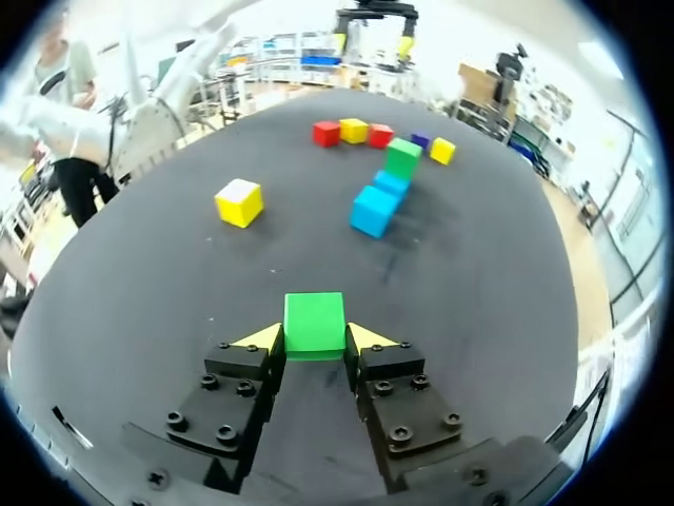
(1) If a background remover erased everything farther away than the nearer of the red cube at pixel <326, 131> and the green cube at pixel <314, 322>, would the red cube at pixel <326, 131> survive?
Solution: no
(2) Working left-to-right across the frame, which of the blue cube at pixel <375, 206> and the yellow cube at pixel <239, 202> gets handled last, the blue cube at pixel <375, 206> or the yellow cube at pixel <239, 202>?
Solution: the blue cube
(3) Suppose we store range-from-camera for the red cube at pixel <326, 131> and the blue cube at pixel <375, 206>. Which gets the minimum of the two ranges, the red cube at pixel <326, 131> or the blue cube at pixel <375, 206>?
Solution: the blue cube
